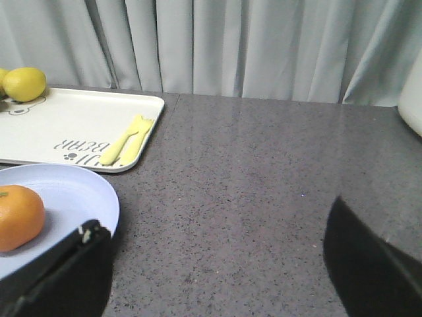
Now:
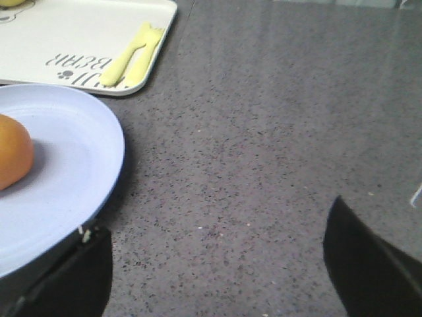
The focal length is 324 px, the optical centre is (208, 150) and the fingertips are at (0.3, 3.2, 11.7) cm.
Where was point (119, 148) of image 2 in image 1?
[114, 212]
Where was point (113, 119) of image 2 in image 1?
[110, 189]
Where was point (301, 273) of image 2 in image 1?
[259, 308]
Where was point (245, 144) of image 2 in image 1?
[217, 209]
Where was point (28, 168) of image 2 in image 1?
[39, 230]
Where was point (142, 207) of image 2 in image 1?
[131, 261]
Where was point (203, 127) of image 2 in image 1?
[183, 196]
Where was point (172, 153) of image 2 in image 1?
[157, 217]
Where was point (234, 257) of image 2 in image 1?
[205, 297]
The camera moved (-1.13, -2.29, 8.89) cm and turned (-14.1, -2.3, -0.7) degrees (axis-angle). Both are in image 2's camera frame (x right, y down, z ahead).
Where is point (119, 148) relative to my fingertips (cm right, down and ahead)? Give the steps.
Match in image 1: (114, 212)
Lens distortion: small
With the camera's turn undone = (114, 212) rotated by (14.1, 2.3, 0.7) degrees = (129, 130)
Parallax in y = 130 - 148 = -18 px
Pixels from centre = 130 - 150 = -20 px
Depth = (focal length * move down - pixels from centre * move ahead) / parallax = (324 * (-2.29) - (-20) * 8.89) / (-18) = (-741.96 - (-177.8)) / (-18) = -564.16 / (-18) = 31.3 cm
Right of the camera = (x - centre x) * depth / focal length = (119 - 208) * 31.3 / 324 = -8.6 cm
Down from the camera = (y - centre y) * depth / focal length = (148 - 150) * 31.3 / 324 = -0.2 cm
From the fingertips = (right, down, depth) - fingertips = (-8.6, -0.2, 31.3) - (0.3, 3.2, 11.7) = (-8.9, -3.4, 19.6) cm
Would the fingertips close on that exact spot? no
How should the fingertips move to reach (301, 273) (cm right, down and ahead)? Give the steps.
Match in image 1: (259, 308)
Lens distortion: small
With the camera's turn undone = (259, 308) rotated by (14.1, 2.3, 0.7) degrees = (266, 220)
Parallax in y = 220 - 273 = -53 px
Pixels from centre = 220 - 150 = 70 px
Depth = (focal length * move down - pixels from centre * move ahead) / parallax = (324 * (-2.29) - 70 * 8.89) / (-53) = (-741.96 - 622.3) / (-53) = -1364.26 / (-53) = 25.7 cm
Right of the camera ≈ 7.3 cm
Down from the camera ≈ 9.6 cm
From the fingertips = (right, down, depth) - fingertips = (7.3, 9.6, 25.7) - (0.3, 3.2, 11.7) = (7.0, 6.4, 14.0) cm
Would the fingertips close on that exact spot? no
